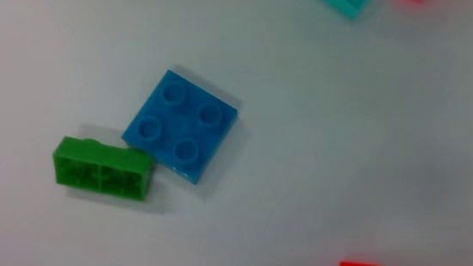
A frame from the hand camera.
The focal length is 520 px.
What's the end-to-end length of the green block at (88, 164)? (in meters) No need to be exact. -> 0.03
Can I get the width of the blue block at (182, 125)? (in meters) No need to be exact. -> 0.03
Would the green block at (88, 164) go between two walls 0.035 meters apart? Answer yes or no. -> Yes.
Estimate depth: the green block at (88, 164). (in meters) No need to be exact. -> 0.18
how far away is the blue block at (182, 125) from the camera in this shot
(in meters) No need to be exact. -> 0.19
